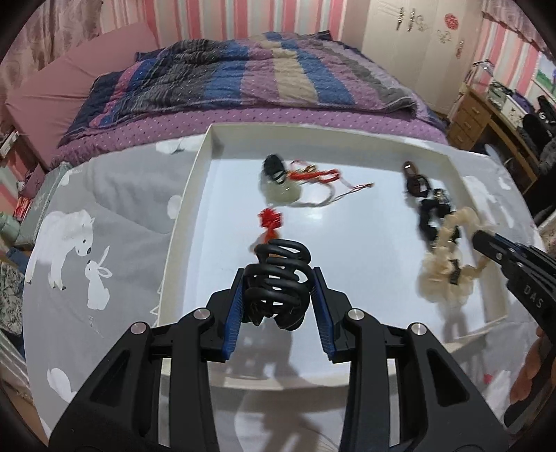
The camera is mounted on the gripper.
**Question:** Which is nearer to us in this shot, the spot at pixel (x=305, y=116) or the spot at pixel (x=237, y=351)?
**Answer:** the spot at pixel (x=237, y=351)

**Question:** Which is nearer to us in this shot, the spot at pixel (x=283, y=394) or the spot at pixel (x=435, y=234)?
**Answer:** the spot at pixel (x=283, y=394)

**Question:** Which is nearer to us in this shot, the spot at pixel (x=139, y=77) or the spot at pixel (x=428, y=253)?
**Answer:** the spot at pixel (x=428, y=253)

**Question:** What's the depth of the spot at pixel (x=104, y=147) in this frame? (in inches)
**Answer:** ~27.3 inches

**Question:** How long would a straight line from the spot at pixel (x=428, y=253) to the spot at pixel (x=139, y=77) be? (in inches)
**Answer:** ~59.5 inches

